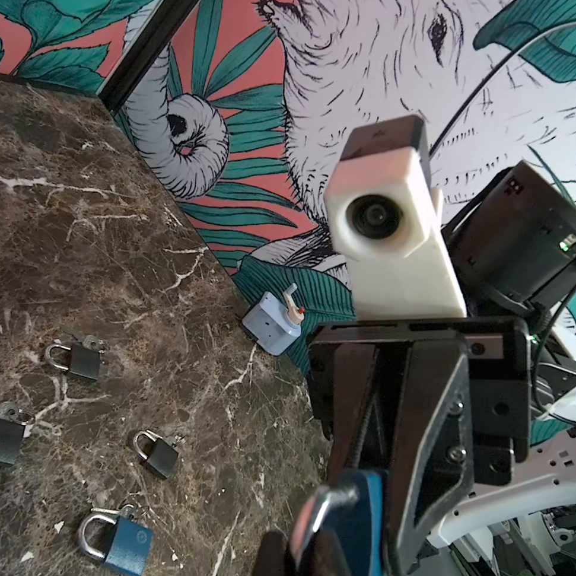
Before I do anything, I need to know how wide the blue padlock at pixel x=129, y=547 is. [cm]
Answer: 6.0 cm
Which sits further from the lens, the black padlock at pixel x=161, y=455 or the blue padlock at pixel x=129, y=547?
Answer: the black padlock
